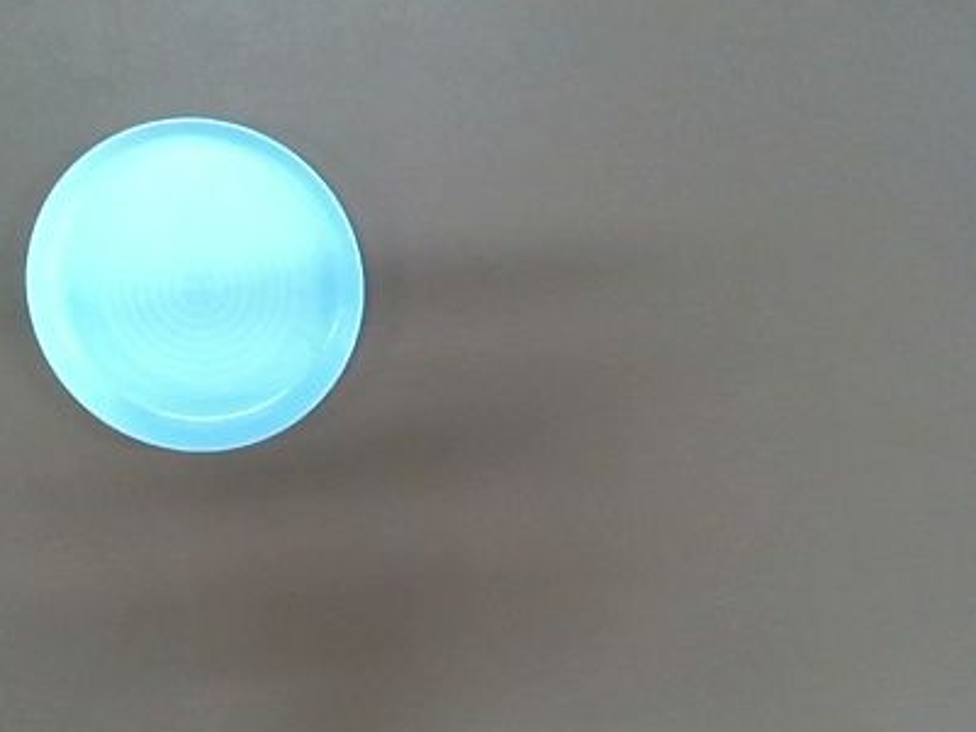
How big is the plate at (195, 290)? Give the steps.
Real size ~ 18.6 cm
Edge pixels: (27, 285), (363, 285)
Apparent size = 363 - 27 = 336 px
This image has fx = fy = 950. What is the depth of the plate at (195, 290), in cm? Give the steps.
Depth = focal length * real size / apparent size = 950 * 18.6 / 336 = 52.6 cm
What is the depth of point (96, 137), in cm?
51.2
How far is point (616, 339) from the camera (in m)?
0.563
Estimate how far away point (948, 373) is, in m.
0.582
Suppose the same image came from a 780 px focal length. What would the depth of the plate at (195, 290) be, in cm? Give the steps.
Depth = focal length * real size / apparent size = 780 * 18.6 / 336 = 43.2 cm
